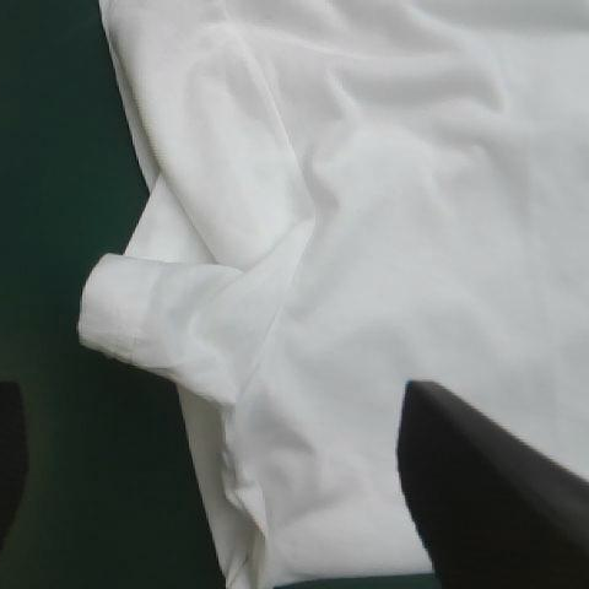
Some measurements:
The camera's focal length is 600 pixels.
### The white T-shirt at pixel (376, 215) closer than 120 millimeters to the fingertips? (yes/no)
No

